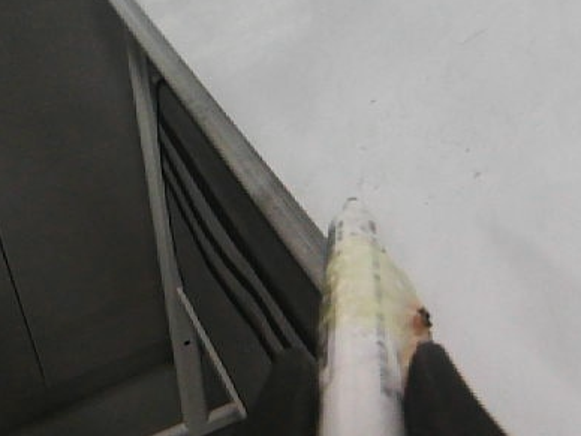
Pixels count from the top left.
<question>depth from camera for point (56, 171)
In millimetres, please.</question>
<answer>Approx. 1048 millimetres.</answer>
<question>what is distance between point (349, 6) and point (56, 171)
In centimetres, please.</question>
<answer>Approx. 72.1 centimetres.</answer>
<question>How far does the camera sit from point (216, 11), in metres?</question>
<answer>Approx. 0.536 metres.</answer>
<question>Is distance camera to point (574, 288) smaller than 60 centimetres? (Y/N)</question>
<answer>Y.</answer>
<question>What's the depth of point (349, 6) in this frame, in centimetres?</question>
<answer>Approx. 42.2 centimetres.</answer>
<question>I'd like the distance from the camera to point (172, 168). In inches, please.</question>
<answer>Approx. 30.7 inches.</answer>
